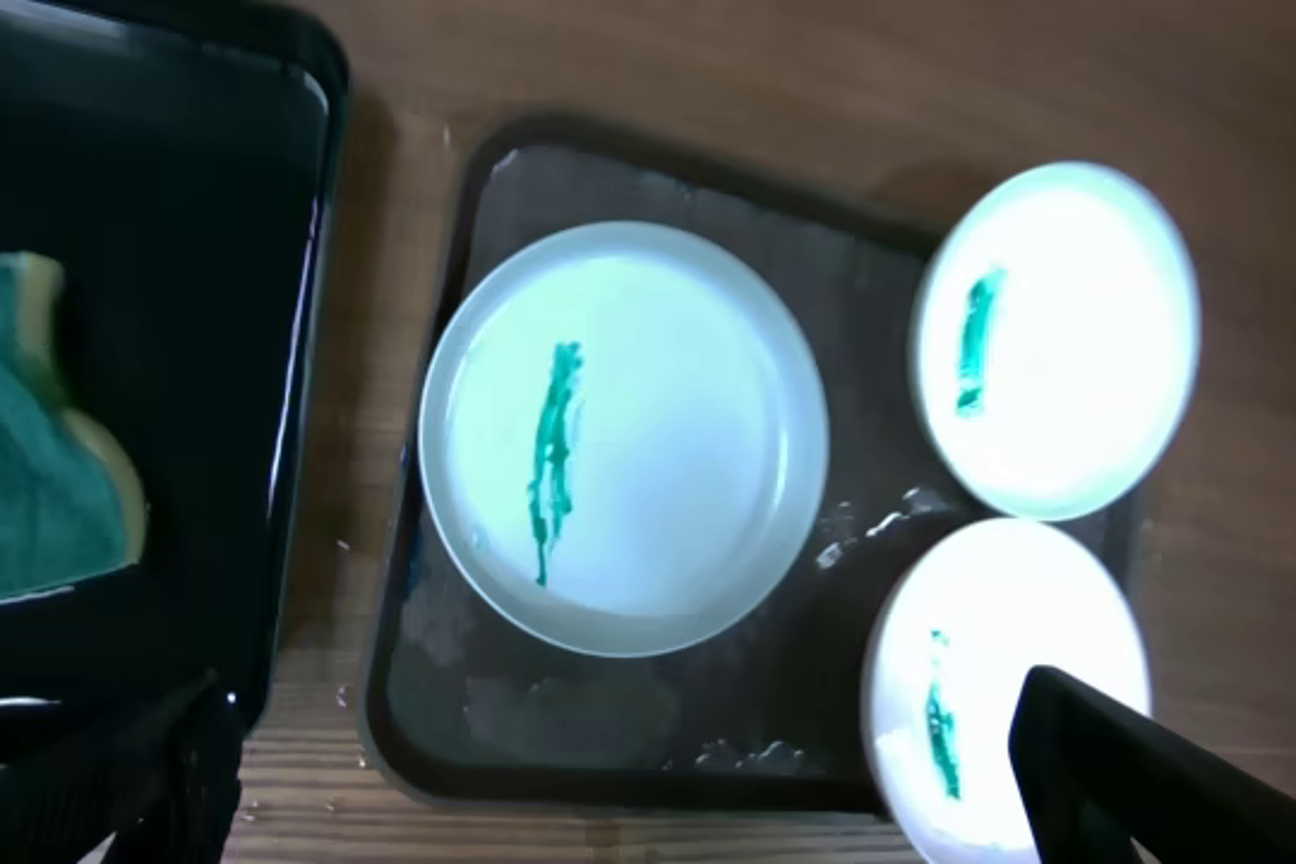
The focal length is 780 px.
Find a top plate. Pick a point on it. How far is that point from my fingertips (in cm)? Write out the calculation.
Where the fingertips would meet: pixel (617, 710), depth ≈ 9.5 cm
Top plate: pixel (627, 404), depth ≈ 35.3 cm
Forward = object depth - fingertip depth = 35.3 - 9.5 = 25.8 cm
Right of the fingertips ≈ 0.2 cm
Down from the fingertips ≈ -4.7 cm
Straight-line distance = sqrt(forward^2 + right^2 + down^2) = sqrt(25.8^2 + 0.2^2 + (-4.7)^2) = 26.2 cm
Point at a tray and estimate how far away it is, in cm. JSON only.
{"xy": [510, 721], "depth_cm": 33.6}
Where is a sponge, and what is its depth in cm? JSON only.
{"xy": [18, 478], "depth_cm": 25.4}
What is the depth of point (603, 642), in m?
0.337
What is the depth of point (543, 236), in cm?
34.5
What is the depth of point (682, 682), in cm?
36.2
